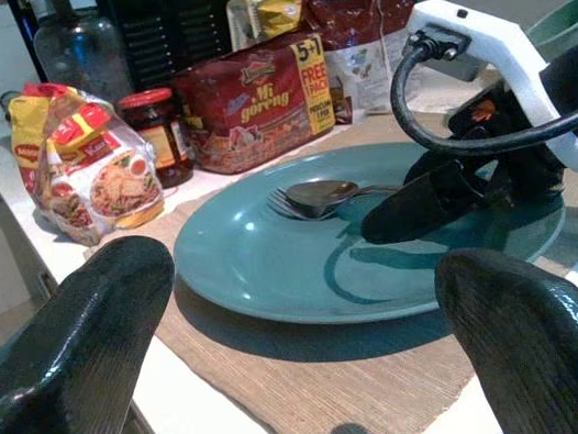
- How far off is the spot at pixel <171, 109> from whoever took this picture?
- approximately 19.9 inches
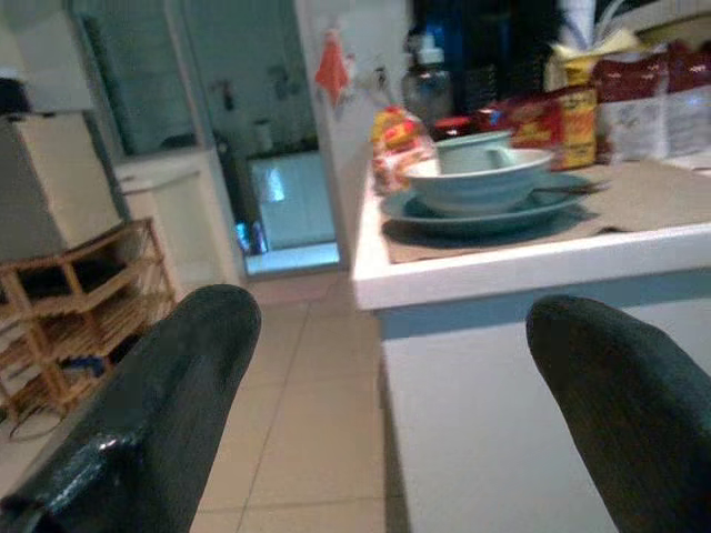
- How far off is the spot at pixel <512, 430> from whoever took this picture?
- approximately 19.4 inches
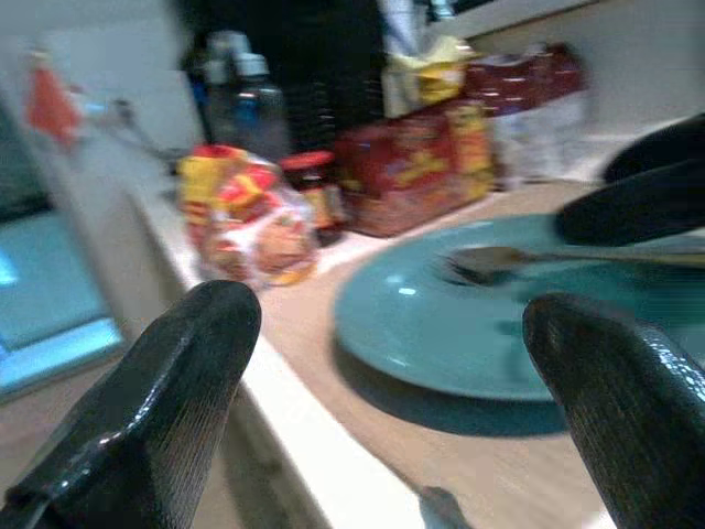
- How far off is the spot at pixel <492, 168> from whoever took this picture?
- approximately 23.0 inches
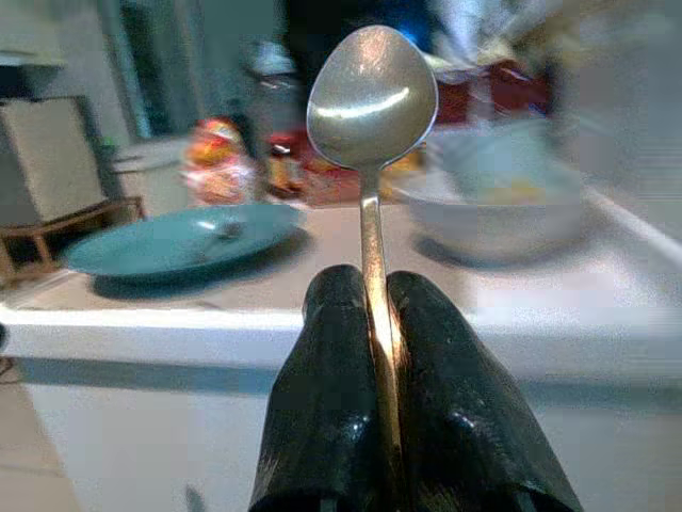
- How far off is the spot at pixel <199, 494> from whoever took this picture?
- approximately 16.2 inches
